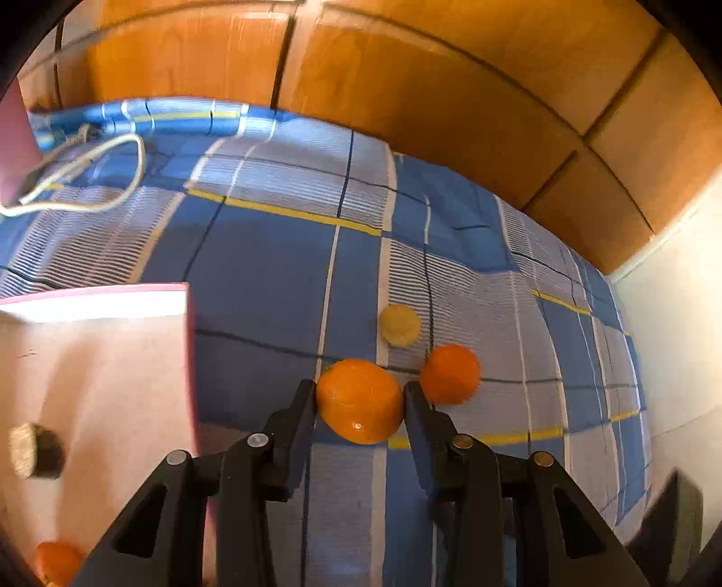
Is the distance from the camera to pixel (175, 167) greater than the distance to pixel (571, 161)? (yes/no) no
Is the distance from the camera to pixel (363, 214) greater than the distance to pixel (229, 231)? (yes/no) yes
Is the distance from the camera to pixel (291, 315) greater than the distance to pixel (287, 219)? (yes/no) no
Estimate the camera's range to pixel (233, 310). Answer in m. 0.155
